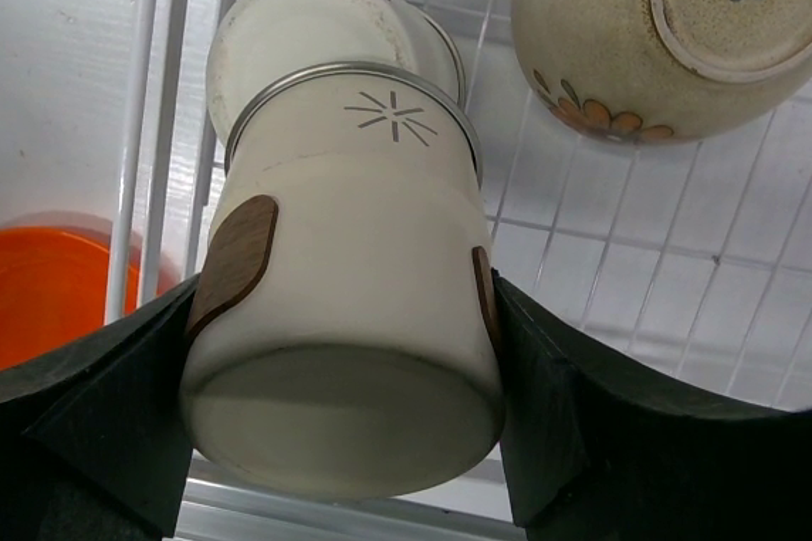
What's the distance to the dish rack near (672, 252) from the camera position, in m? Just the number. 0.298
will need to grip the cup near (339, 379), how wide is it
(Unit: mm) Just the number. 60
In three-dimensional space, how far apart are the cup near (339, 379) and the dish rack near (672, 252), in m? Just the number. 0.263
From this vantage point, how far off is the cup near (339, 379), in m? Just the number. 0.096
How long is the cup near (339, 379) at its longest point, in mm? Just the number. 106
